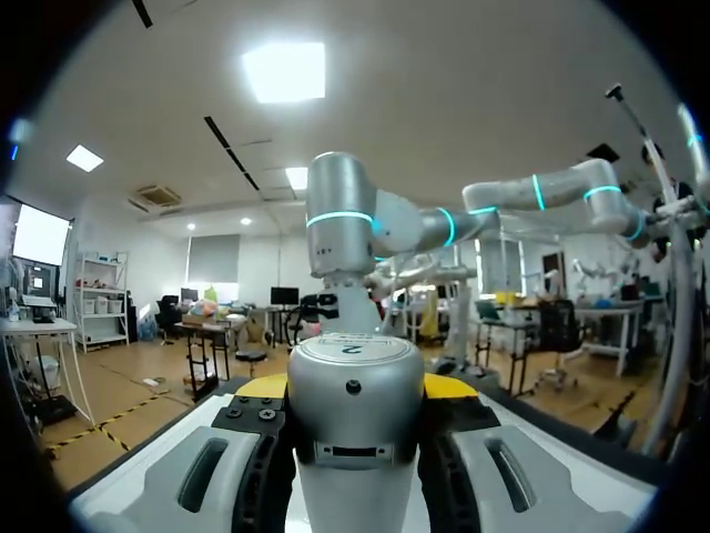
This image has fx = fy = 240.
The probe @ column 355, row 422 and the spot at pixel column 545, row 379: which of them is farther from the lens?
The spot at pixel column 545, row 379
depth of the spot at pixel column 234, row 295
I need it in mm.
4370 millimeters
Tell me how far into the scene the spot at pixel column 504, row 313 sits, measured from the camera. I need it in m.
3.745 meters
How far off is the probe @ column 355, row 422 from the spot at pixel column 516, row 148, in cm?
313.9 centimeters
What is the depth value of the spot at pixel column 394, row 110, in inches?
70.4 inches
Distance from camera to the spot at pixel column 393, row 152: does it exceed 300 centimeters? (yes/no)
No
